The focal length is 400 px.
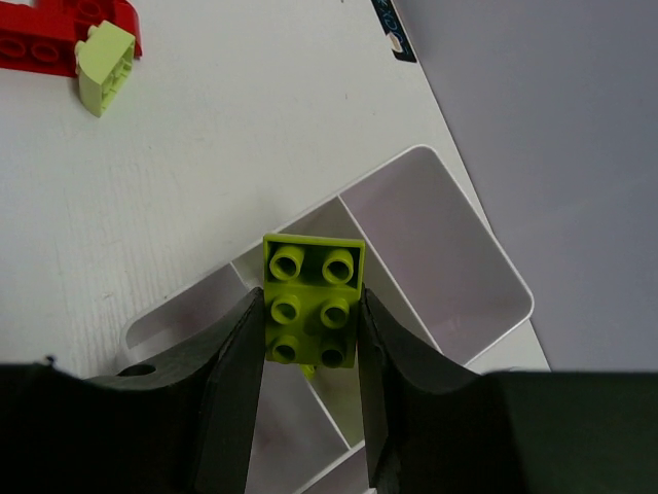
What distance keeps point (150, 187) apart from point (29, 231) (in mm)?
70

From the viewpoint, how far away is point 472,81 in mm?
414

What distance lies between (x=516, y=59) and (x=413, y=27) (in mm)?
147

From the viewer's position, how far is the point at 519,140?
1.249 feet

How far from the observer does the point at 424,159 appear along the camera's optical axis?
0.192m

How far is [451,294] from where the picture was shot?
215mm

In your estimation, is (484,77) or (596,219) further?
(484,77)

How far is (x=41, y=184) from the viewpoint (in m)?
0.227

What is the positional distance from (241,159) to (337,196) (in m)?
0.146

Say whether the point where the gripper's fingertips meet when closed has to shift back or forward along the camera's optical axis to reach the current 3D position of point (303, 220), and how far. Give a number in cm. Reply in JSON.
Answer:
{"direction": "forward", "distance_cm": 3.2}

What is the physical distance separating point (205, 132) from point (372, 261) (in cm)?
18.1

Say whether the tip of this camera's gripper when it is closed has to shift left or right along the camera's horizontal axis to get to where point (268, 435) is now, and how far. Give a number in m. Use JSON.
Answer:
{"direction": "left", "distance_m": 0.028}

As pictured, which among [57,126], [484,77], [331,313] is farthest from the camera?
[484,77]

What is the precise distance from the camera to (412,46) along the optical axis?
0.468 m

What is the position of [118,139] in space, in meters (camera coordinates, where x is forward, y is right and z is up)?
(0.258, -0.136, 0.073)

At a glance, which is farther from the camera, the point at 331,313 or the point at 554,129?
the point at 554,129

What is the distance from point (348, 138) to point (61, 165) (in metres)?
0.222

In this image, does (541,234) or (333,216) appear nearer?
(333,216)

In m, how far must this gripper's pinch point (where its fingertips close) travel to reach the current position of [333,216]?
0.049

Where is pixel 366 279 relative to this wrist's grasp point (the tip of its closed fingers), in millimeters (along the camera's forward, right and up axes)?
(38, 24, 4)

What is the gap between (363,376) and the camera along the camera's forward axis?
0.115m

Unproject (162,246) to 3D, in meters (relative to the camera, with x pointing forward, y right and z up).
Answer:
(0.248, -0.103, 0.004)

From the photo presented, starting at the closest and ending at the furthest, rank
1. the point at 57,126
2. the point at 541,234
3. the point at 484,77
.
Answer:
the point at 57,126
the point at 541,234
the point at 484,77

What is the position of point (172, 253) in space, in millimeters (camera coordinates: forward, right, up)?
(249, -97, 0)

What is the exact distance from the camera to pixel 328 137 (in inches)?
13.79

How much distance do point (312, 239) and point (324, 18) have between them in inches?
14.29

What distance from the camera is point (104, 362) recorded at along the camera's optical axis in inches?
8.31
